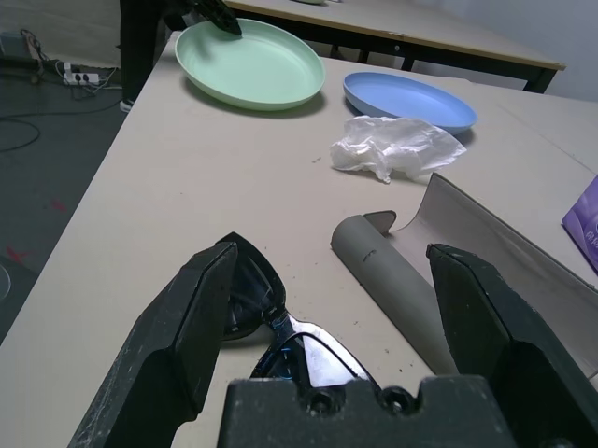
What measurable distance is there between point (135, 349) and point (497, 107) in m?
0.745

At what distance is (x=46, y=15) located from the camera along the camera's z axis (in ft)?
5.901

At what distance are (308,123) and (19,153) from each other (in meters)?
1.396

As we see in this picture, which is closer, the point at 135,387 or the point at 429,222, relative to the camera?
the point at 135,387

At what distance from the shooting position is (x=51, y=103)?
1708 millimetres

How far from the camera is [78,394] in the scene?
0.155 m

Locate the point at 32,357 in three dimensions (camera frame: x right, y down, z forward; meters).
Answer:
(-0.115, 0.060, 0.162)

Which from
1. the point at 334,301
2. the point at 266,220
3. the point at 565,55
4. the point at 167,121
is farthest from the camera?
the point at 565,55

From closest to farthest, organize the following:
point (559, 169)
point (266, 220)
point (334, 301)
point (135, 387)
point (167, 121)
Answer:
point (135, 387), point (334, 301), point (266, 220), point (167, 121), point (559, 169)

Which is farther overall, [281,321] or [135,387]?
[281,321]

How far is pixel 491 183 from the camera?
403mm

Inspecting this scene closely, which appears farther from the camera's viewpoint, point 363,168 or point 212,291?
point 363,168

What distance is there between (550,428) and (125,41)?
1.763 meters

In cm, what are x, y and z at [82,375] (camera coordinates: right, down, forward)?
(-9.3, 6.7, 16.1)

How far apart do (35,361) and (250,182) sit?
7.59 inches

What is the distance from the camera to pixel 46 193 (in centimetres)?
121.3

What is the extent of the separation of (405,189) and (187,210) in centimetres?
20.6

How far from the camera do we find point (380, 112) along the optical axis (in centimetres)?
45.0

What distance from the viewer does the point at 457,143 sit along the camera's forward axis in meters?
0.344

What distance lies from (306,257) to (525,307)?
0.568 feet

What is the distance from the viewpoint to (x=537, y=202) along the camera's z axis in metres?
0.390

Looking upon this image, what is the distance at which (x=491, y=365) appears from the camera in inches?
3.27

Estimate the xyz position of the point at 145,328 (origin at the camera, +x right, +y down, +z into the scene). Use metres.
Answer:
(-0.032, 0.023, 0.081)
